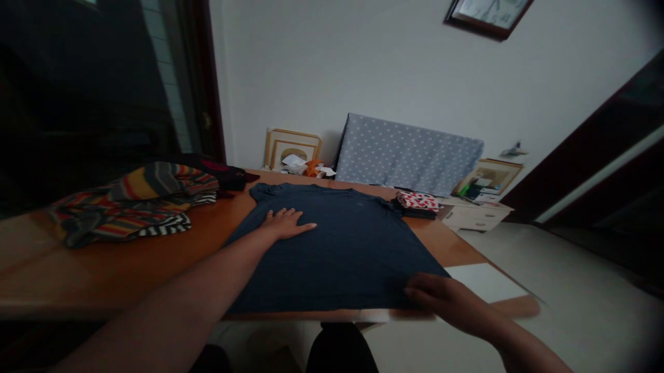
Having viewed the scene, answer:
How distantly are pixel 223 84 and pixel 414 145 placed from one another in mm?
1571

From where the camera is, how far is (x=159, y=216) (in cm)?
38.4

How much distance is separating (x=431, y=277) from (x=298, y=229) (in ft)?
1.034

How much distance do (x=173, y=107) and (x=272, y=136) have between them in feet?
2.183

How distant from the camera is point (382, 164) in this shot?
1.510 meters

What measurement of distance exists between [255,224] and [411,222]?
0.582 meters

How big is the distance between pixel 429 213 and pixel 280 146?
1.407m

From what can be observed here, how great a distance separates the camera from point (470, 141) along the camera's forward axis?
1.474 meters

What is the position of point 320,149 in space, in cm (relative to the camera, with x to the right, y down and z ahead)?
(-12.6, -54.1, 159.2)

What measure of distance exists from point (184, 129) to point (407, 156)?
1.816 metres

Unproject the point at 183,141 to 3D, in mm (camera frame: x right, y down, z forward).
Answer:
(-1171, -522, 1293)

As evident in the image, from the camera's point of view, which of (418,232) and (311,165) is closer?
(418,232)

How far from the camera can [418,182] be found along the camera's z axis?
1.643 metres

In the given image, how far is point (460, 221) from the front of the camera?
6.079 ft

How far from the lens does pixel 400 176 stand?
163.9 centimetres

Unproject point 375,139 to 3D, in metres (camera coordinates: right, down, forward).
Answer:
(0.349, -0.568, 1.377)

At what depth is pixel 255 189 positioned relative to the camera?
0.680 meters

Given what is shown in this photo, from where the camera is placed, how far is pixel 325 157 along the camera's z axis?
1556 millimetres

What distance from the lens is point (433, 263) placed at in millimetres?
433
